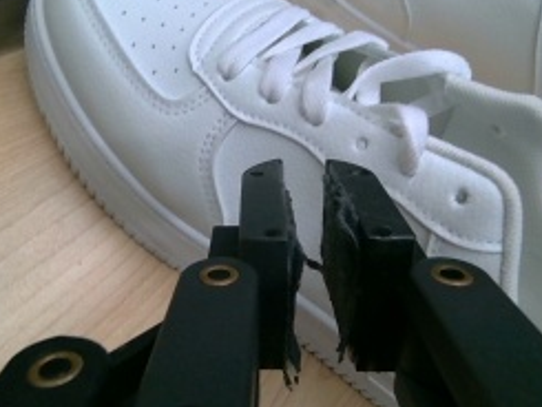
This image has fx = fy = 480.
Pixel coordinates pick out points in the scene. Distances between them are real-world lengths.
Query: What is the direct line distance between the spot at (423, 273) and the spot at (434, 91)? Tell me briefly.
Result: About 10.5 centimeters apart.
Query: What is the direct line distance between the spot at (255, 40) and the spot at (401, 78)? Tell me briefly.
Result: About 5.0 centimeters apart.
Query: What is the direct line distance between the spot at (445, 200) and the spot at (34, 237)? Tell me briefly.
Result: About 14.1 centimeters apart.
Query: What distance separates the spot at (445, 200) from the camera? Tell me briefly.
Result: Roughly 13.7 centimeters from the viewpoint.
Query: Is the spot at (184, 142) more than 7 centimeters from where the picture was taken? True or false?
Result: true
